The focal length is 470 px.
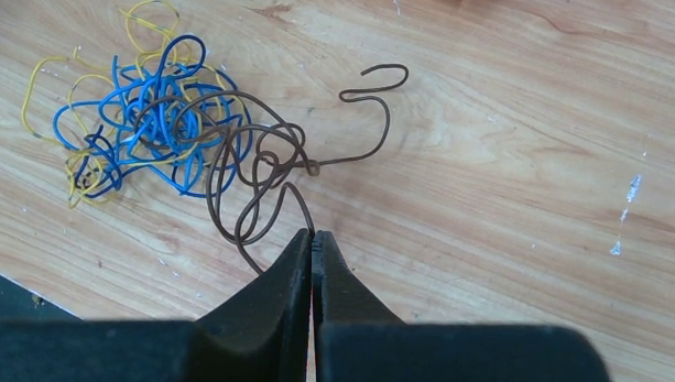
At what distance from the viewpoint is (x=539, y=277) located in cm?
23.3

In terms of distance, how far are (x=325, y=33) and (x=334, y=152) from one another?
0.07 meters

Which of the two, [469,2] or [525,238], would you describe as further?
[469,2]

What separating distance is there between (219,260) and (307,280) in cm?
16.2

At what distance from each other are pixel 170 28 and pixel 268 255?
0.15m

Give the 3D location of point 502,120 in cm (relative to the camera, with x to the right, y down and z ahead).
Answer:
(8.7, -3.7, 24.8)

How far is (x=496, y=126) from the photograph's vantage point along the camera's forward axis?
0.25 meters

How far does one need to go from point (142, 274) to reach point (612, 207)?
0.809 feet

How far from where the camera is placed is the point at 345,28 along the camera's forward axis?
0.879 feet

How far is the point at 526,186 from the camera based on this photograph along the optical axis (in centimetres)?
24.1

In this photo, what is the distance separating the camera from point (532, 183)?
241 mm

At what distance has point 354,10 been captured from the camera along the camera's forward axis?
26.9cm

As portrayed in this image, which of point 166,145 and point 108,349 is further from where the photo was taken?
point 166,145

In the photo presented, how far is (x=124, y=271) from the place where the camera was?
0.849 feet

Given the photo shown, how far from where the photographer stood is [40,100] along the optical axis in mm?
284

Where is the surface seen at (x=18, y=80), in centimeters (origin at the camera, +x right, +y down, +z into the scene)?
(-19.8, -6.8, 28.8)
